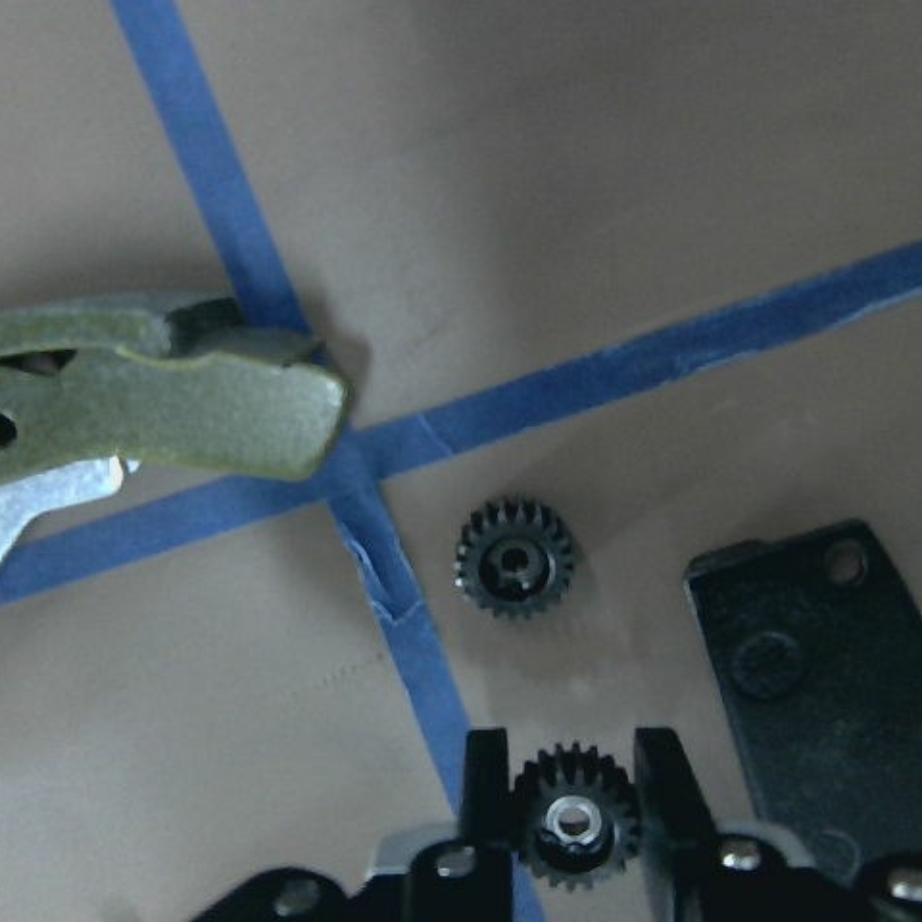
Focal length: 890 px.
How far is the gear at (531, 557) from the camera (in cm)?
16.0
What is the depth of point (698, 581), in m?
0.16
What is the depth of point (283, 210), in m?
0.15
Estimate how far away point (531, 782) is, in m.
0.14
